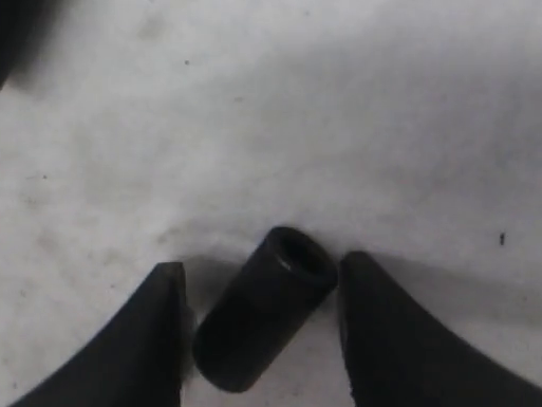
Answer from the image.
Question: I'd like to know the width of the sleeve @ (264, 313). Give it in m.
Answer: around 0.018 m

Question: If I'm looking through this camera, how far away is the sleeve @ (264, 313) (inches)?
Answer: around 4.3 in

